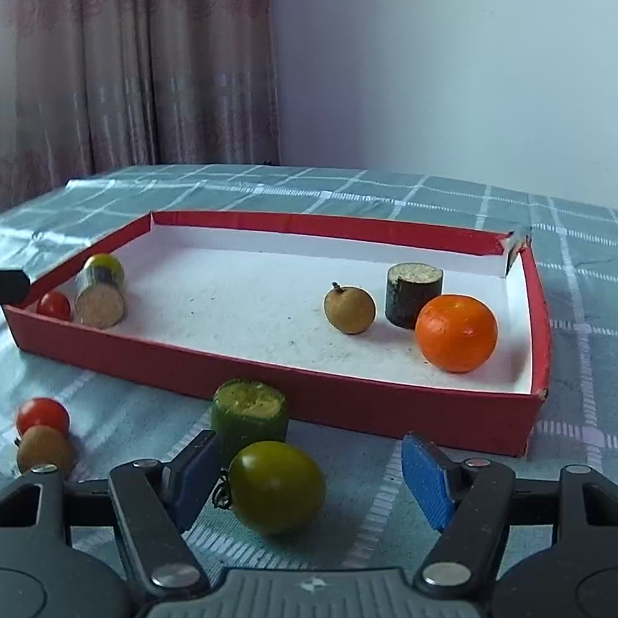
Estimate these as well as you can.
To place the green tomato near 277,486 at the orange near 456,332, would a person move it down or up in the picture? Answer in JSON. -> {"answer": "up"}
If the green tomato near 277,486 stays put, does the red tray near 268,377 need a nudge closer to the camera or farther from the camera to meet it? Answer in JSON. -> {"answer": "closer"}
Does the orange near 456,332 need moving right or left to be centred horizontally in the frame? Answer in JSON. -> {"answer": "left"}
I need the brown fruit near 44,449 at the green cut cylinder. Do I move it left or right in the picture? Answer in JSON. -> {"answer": "right"}
